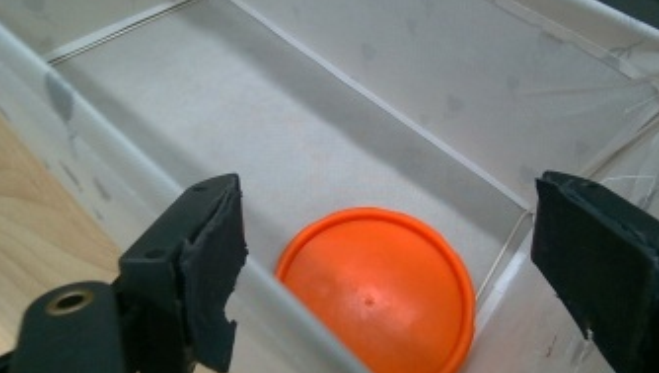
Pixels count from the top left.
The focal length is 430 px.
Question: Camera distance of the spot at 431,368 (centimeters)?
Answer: 29.9

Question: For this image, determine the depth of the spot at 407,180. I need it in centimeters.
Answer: 39.7

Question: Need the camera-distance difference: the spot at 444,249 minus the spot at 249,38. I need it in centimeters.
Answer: -13.8

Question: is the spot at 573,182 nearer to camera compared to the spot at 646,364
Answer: No

